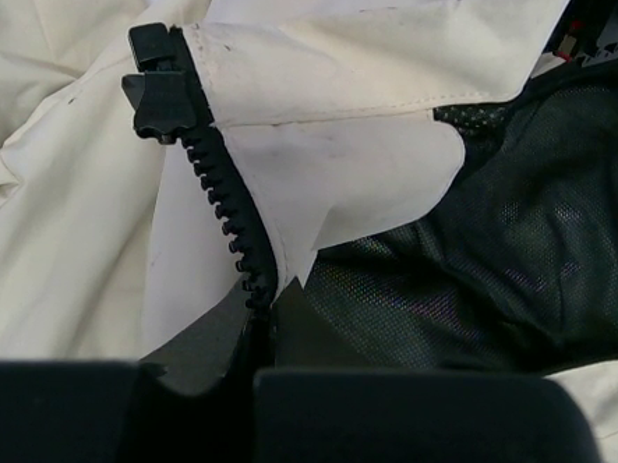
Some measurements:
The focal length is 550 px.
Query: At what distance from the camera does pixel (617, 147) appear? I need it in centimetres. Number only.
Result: 39.6
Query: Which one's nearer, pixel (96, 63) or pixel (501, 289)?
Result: pixel (96, 63)
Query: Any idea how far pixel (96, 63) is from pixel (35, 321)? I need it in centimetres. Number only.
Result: 14.9
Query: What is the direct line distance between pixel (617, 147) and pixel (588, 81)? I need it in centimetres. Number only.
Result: 5.2
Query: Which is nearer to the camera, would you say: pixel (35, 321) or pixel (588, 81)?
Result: pixel (35, 321)
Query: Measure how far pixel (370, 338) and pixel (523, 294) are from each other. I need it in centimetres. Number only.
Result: 11.3
